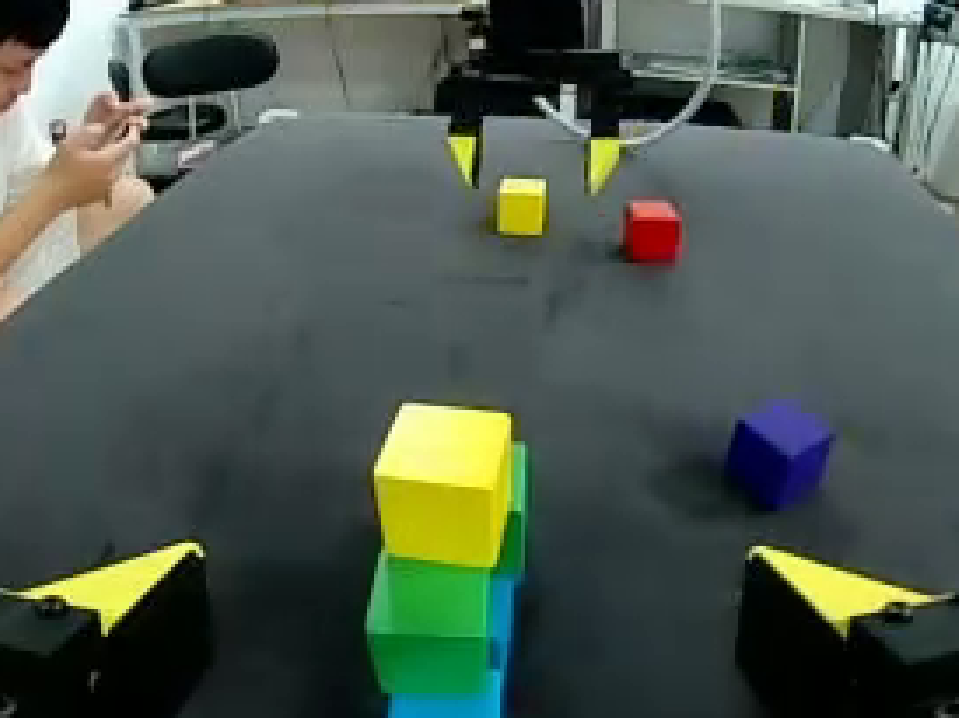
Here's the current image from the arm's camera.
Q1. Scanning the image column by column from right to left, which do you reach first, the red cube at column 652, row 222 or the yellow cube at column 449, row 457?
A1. the red cube

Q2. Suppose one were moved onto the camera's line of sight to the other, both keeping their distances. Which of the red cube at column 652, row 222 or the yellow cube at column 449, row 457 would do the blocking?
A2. the yellow cube

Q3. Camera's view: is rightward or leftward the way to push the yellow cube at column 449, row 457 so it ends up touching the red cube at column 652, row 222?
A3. rightward

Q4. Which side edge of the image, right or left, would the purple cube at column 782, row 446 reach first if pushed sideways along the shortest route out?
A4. right

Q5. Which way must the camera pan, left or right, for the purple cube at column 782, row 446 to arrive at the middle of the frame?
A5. right

